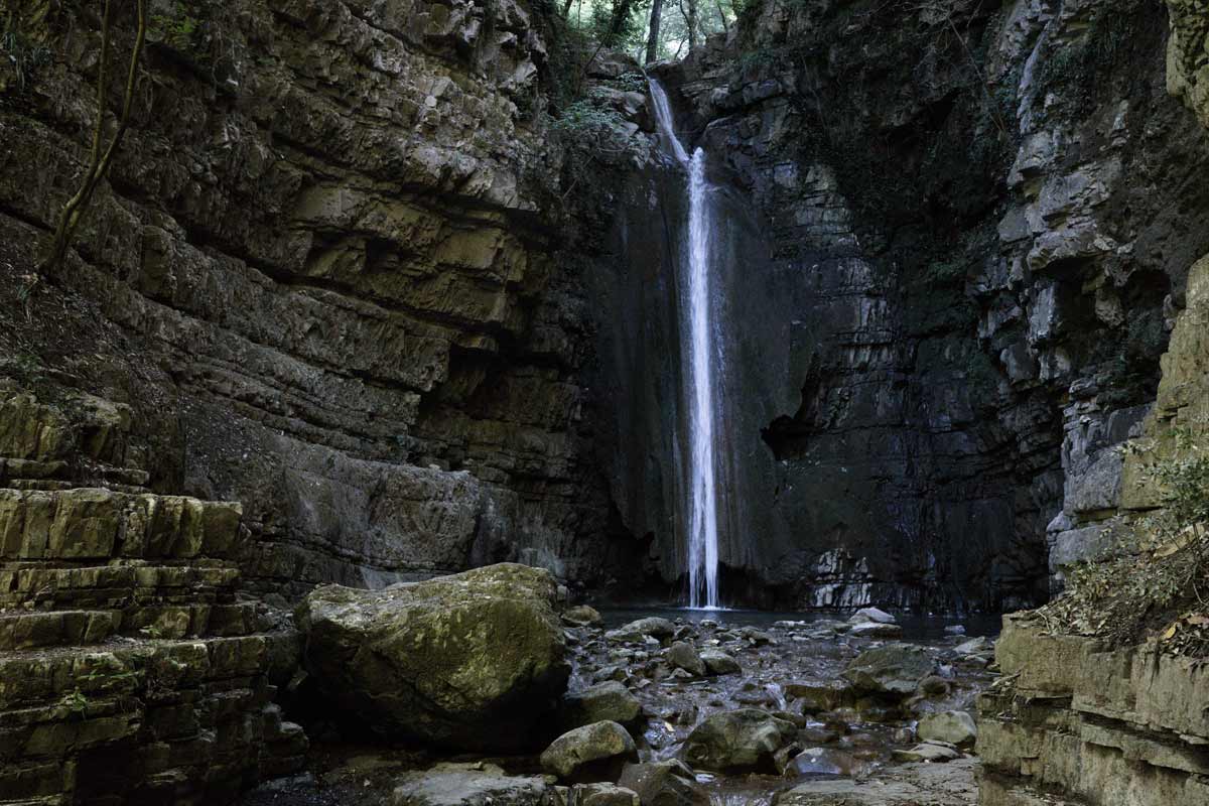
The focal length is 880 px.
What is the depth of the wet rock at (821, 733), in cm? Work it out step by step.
Opposite edges: (798, 734), (839, 734)
True span ≈ 39.7 cm
Apparent span = 839 − 798 = 41 px
Distance = focal length × true span ÷ apparent span = 880 × 39.7 ÷ 41 = 852.1 cm
